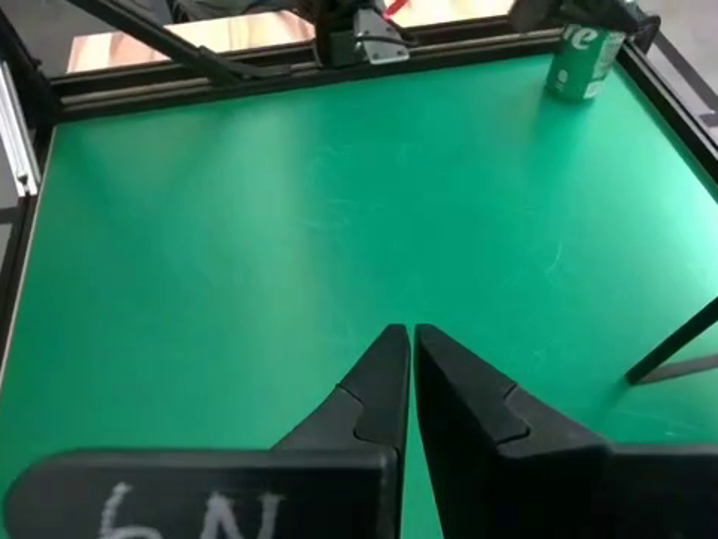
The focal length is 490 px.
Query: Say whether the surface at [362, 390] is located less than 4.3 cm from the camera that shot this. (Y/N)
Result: N
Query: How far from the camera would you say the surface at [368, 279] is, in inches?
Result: About 18.0 in.
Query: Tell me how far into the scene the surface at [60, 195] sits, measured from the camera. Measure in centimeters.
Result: Around 52.9 cm.
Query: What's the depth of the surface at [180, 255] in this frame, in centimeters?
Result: 48.1 cm, roughly.
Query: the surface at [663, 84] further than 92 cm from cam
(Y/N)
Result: N
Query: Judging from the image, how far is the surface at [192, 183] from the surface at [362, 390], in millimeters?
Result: My estimate is 505 mm.
